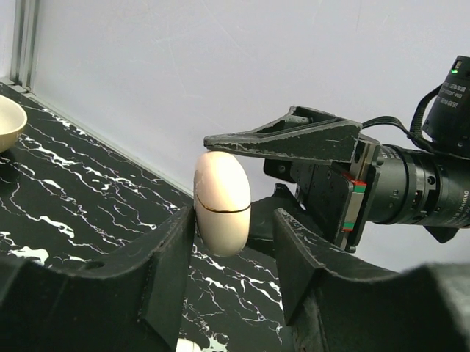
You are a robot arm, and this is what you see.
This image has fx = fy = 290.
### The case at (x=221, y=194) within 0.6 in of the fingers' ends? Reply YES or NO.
NO

